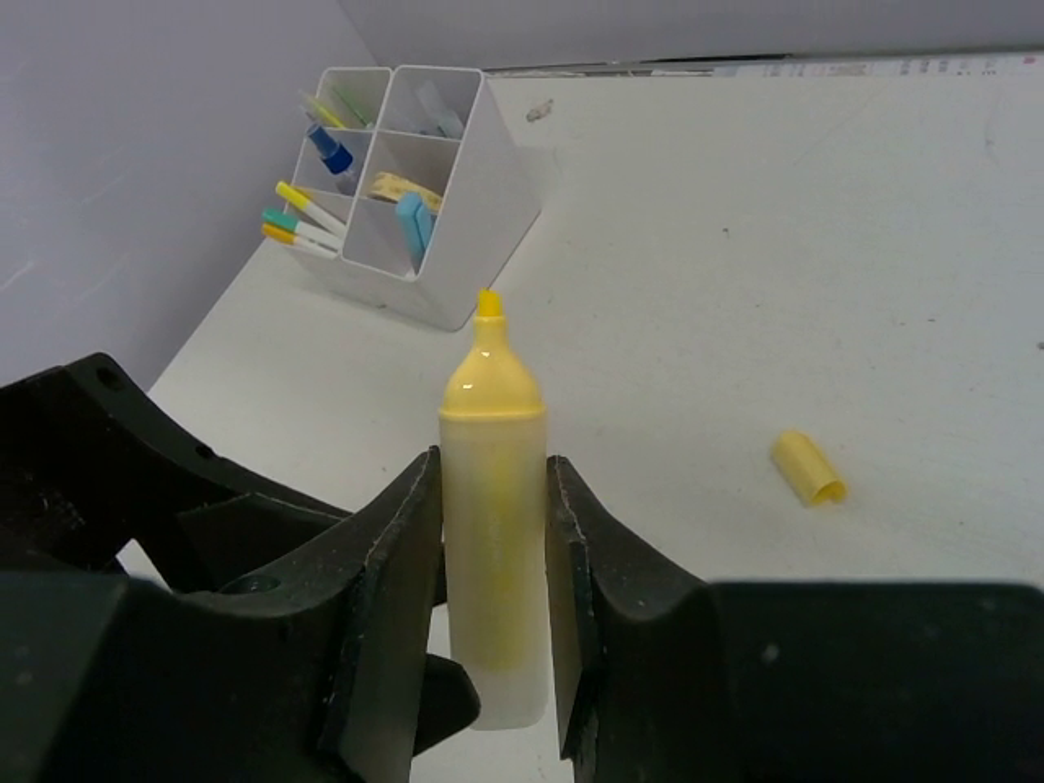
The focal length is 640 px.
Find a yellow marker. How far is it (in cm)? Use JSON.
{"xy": [491, 415], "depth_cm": 13.4}
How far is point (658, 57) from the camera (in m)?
0.633
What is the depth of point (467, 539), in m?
0.141
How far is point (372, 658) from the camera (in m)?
0.072
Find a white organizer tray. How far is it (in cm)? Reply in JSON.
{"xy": [491, 207], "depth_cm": 50.4}
